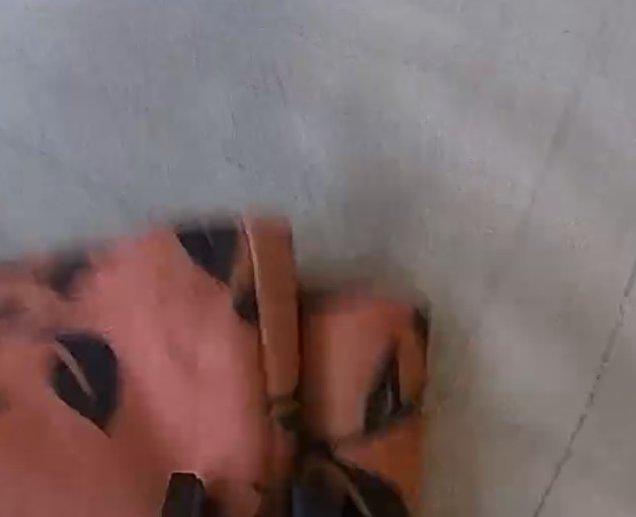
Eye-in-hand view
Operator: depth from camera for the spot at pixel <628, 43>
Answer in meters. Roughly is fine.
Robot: 0.21 m.
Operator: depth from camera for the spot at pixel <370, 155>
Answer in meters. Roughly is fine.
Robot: 0.19 m.
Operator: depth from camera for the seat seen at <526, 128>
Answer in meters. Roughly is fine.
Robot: 0.19 m.
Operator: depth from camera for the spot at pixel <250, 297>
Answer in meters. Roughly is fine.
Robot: 0.14 m.
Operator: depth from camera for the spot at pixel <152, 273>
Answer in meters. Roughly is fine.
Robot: 0.15 m.
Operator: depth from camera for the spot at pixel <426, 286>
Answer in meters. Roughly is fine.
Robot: 0.17 m.
